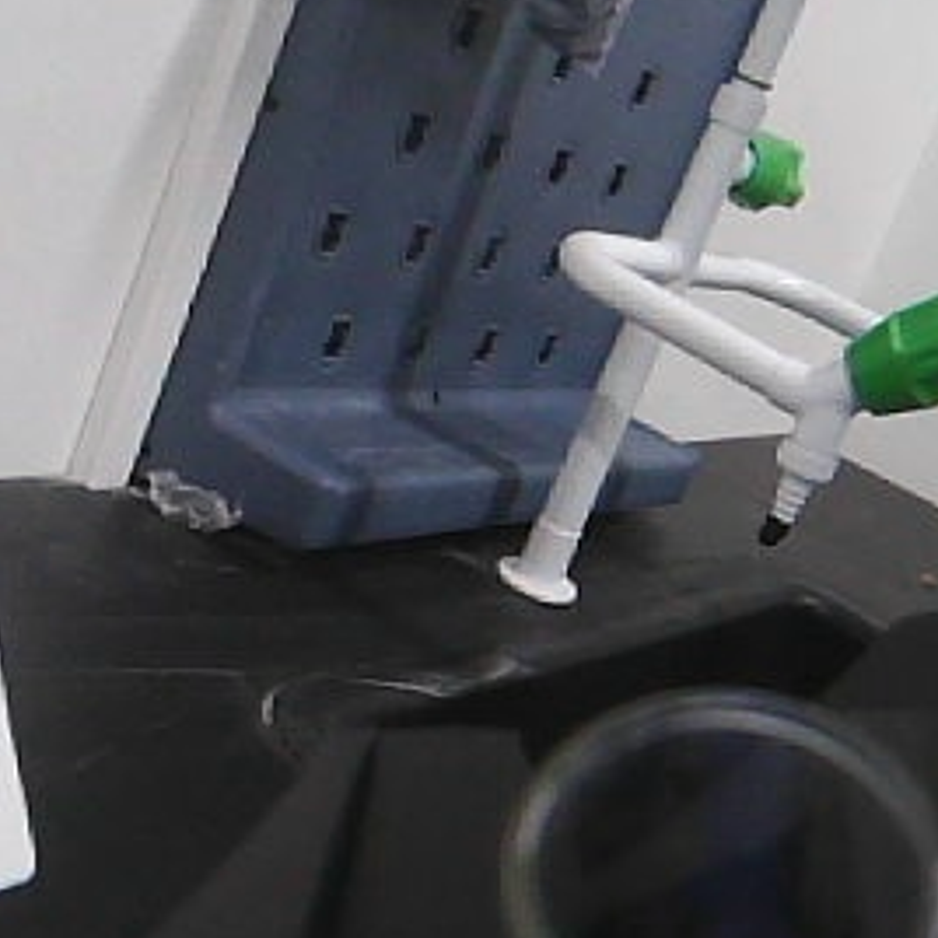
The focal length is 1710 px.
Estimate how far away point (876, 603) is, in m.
1.127
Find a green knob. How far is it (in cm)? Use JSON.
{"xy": [918, 355], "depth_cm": 66.2}
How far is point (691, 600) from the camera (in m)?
0.979
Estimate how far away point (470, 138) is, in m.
0.884
